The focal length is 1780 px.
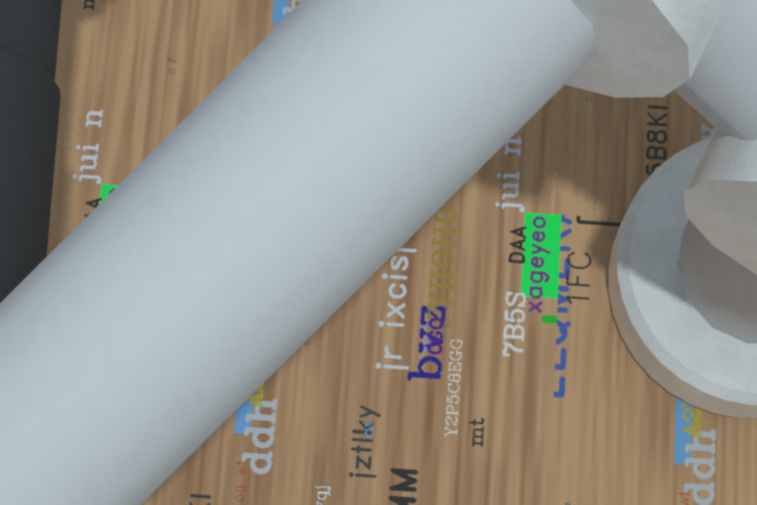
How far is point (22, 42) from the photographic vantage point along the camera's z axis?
512mm

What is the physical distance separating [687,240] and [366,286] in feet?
0.43

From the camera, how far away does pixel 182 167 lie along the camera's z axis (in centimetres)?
44.5

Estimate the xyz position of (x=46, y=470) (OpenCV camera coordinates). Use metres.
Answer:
(-0.082, 0.054, 0.441)

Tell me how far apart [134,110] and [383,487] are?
7.37 inches

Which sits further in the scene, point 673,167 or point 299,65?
point 673,167

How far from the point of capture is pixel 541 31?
0.44 metres

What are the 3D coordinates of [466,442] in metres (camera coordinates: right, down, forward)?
(0.035, 0.075, 0.702)

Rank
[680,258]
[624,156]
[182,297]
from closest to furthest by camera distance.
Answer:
[182,297]
[680,258]
[624,156]

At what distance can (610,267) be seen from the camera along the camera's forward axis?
0.71 m

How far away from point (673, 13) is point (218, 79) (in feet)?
1.14

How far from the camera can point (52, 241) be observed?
0.72 metres

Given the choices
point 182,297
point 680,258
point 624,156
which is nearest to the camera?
point 182,297

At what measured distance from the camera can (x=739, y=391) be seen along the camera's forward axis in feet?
2.20

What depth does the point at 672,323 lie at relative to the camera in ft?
2.23

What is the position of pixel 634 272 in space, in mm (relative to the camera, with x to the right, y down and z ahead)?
(98, 8, 684)

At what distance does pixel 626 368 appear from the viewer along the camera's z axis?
27.93 inches

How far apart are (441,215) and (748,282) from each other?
0.16m

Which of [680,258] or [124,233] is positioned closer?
[124,233]

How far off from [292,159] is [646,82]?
0.10m

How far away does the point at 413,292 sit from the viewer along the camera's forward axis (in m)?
0.72

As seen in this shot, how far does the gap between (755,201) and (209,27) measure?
313mm
